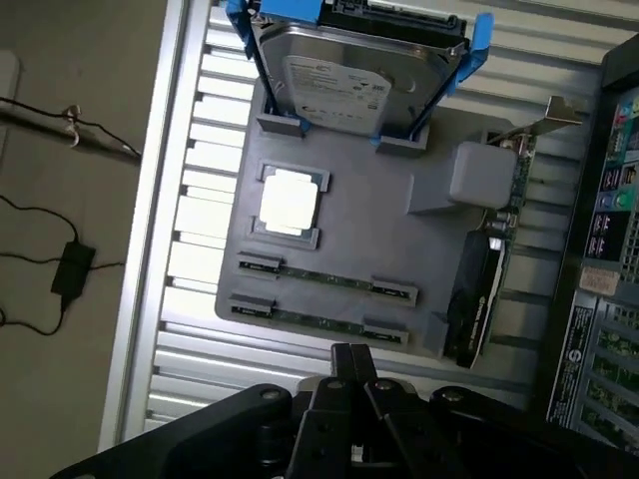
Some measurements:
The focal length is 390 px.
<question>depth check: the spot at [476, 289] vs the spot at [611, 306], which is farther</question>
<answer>The spot at [611, 306]</answer>
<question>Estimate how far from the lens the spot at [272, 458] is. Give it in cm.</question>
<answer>Roughly 9.8 centimetres</answer>
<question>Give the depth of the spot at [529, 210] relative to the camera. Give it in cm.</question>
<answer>Roughly 33.1 centimetres</answer>
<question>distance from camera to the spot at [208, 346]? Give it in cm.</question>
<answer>Roughly 33.9 centimetres</answer>
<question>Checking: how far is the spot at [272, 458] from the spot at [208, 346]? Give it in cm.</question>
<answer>Roughly 25.8 centimetres</answer>
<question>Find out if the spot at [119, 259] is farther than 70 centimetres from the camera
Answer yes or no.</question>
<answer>Yes</answer>
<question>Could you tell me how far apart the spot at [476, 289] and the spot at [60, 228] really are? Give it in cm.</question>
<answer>Roughly 129.1 centimetres</answer>
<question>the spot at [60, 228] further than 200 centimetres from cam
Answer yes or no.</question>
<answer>No</answer>
